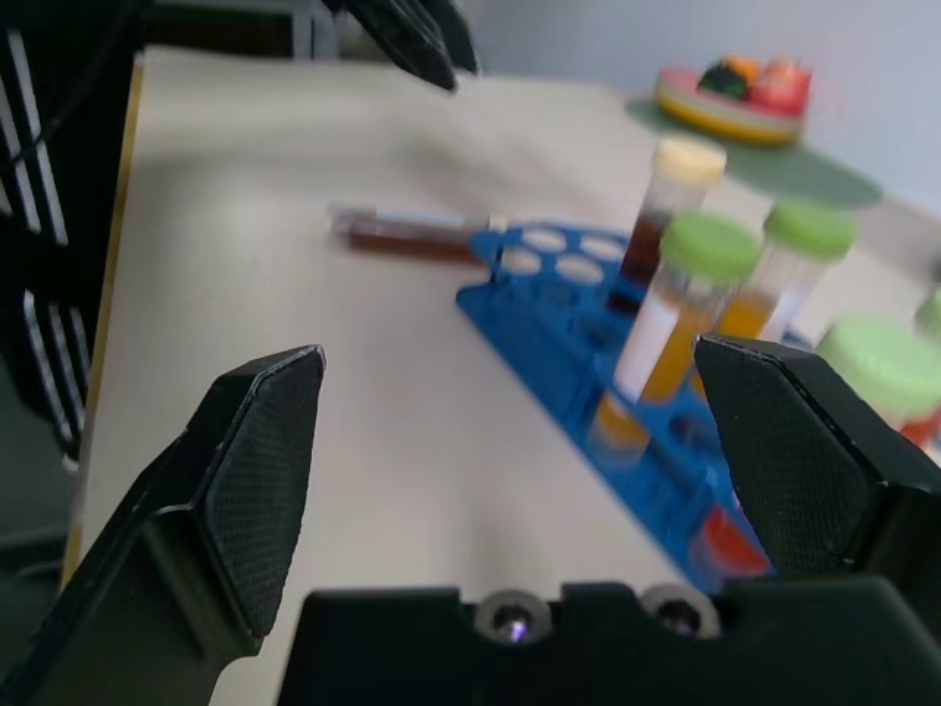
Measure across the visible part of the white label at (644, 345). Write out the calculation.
Real size ~ 1.4 cm
Opposite edges: (628, 338), (660, 352)
Size in the image = sqrt((660 - 628)**2 + (352 - 338)**2) = 35 px
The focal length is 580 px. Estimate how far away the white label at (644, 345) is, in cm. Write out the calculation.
Depth = focal length * real size / size in the image = 580 * 1.4 / 35 = 23.2 cm
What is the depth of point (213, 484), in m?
0.063
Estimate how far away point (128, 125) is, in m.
0.473
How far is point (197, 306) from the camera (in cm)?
31.0
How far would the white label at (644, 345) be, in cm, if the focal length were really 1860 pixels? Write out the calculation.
Depth = focal length * real size / size in the image = 1860 * 1.4 / 35 = 74.4 cm
